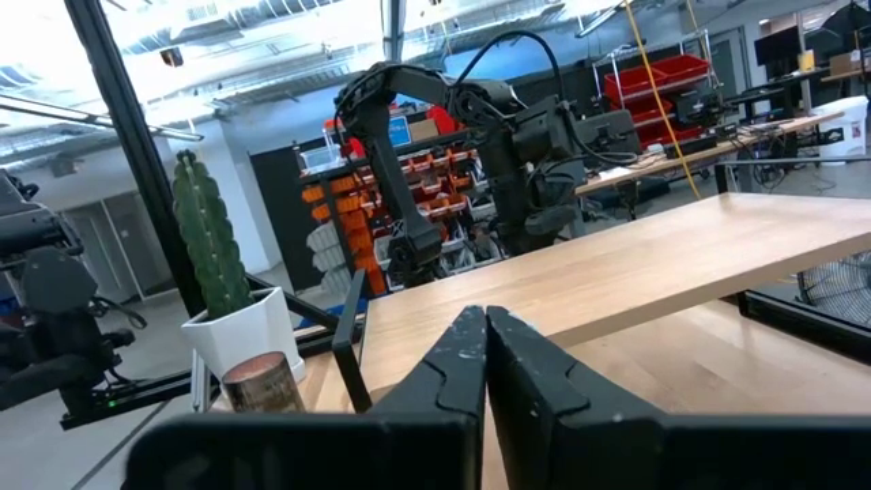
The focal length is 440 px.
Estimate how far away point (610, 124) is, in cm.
315.6
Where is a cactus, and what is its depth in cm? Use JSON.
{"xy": [200, 210], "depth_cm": 61.2}
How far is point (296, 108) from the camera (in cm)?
488.9
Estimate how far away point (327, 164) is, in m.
2.977
